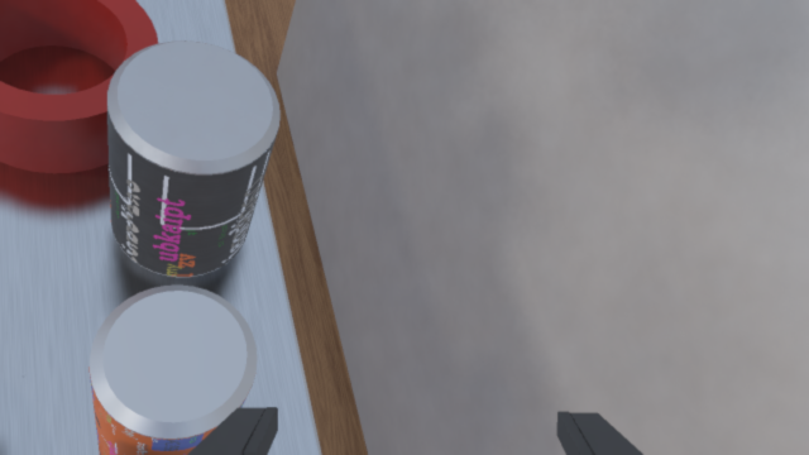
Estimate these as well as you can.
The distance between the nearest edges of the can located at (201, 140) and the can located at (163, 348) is 6.3cm.
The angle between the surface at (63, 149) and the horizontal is 90°.
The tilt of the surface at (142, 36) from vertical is 90°.
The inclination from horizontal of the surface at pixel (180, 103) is 0°.
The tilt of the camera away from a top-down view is 35°.
